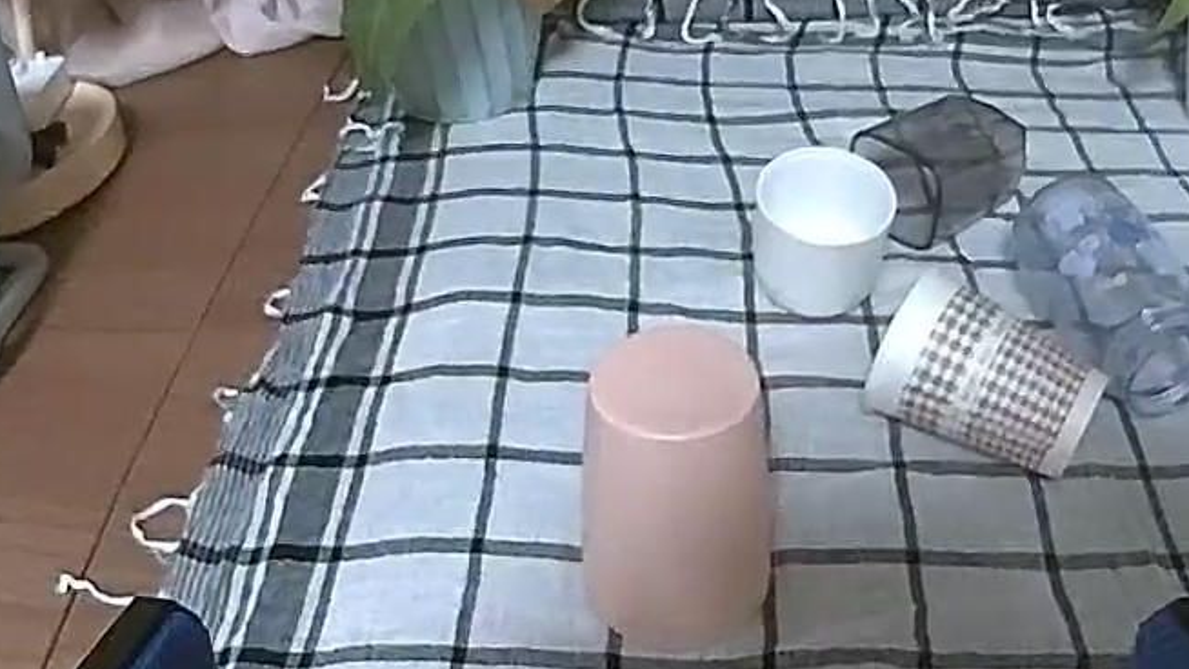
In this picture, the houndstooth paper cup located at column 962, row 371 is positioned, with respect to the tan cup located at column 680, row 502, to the right.
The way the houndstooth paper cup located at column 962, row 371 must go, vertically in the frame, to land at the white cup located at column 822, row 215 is up.
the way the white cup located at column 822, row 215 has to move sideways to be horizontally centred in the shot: left.
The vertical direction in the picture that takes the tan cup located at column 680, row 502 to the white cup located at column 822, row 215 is up.
